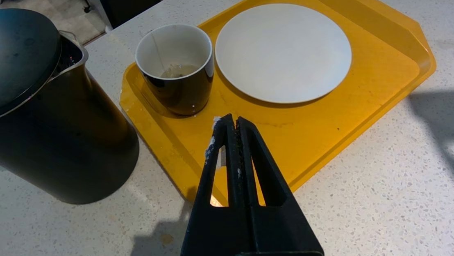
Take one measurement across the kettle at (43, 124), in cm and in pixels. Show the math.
Actual span ≈ 17.3 cm
Edge pixels: (43, 15), (43, 189)
Apparent span = 189 - 15 = 174 px
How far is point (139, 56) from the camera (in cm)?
31.2
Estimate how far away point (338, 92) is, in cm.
38.3
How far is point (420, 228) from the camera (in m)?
0.293
